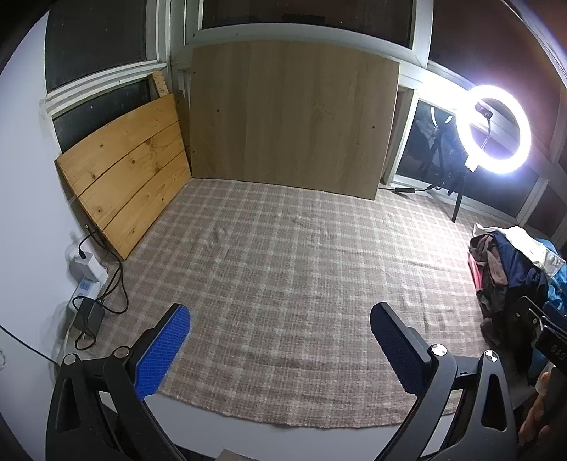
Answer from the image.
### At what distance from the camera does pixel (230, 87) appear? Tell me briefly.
By my estimate, pixel (230, 87) is 51.1 cm from the camera.

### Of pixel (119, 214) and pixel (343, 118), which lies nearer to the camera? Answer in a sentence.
Comparing pixel (119, 214) and pixel (343, 118), the smaller distance from the camera belongs to pixel (119, 214).

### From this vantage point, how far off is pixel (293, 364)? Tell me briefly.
The camera is separated from pixel (293, 364) by 27.8 cm.

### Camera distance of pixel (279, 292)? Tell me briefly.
The range from the camera to pixel (279, 292) is 36.5 cm.

